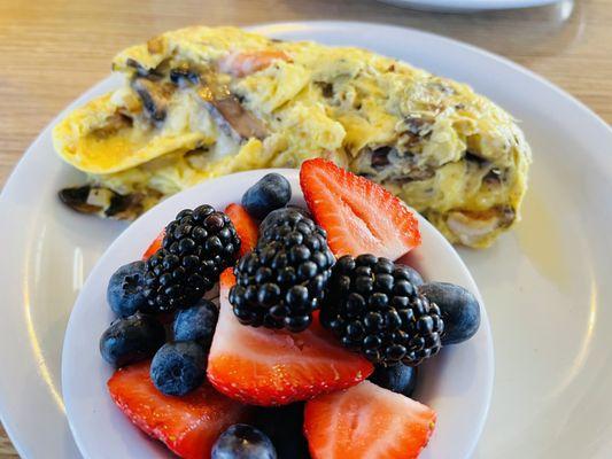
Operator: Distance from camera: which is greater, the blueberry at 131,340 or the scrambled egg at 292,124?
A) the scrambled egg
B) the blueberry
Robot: A
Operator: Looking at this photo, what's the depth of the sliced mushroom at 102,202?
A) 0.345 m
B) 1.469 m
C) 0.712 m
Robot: A
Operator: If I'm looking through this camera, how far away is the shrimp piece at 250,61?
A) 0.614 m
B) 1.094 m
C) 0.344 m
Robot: C
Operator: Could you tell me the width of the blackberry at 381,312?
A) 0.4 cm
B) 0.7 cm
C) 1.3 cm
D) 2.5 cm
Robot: D
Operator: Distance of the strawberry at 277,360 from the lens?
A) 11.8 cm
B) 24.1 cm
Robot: B
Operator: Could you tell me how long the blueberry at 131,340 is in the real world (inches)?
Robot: 0.7 in
